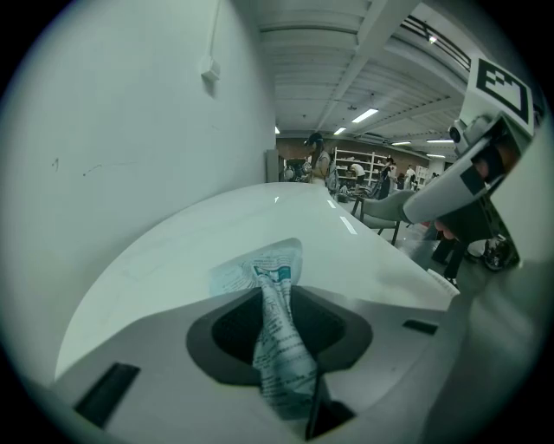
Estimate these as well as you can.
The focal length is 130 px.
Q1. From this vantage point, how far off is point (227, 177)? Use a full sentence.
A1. The distance from the camera to point (227, 177) comes out to 66.9 centimetres.

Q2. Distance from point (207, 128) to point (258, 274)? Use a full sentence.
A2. The Euclidean distance from point (258, 274) to point (207, 128) measures 62.3 centimetres.

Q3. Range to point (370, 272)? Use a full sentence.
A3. Point (370, 272) lies at roughly 15.7 centimetres from the camera.

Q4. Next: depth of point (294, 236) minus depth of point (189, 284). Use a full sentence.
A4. Seen from the camera, point (294, 236) lies further off than point (189, 284) by about 10.8 centimetres.

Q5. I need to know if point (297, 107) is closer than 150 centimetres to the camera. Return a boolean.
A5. false

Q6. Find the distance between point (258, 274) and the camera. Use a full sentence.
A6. In this image, the depth of point (258, 274) is roughly 11.6 centimetres.

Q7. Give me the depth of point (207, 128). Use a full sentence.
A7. Point (207, 128) has a depth from the camera of 44.6 centimetres.

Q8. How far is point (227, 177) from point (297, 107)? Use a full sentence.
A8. Measured in 3D, the distance from point (227, 177) to point (297, 107) is 376.3 centimetres.

